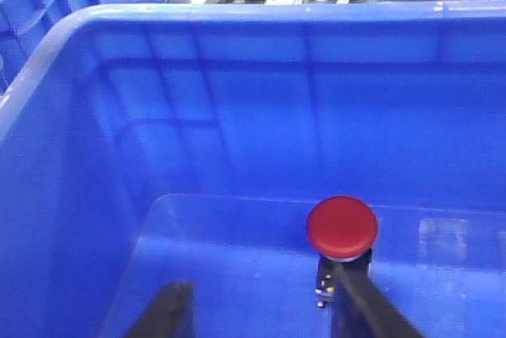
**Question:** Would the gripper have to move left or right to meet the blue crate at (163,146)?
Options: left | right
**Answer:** left

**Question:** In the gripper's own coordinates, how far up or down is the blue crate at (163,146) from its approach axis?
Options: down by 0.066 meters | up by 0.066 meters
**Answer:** down by 0.066 meters

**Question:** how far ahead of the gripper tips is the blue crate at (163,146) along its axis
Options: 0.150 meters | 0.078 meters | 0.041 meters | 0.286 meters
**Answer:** 0.286 meters

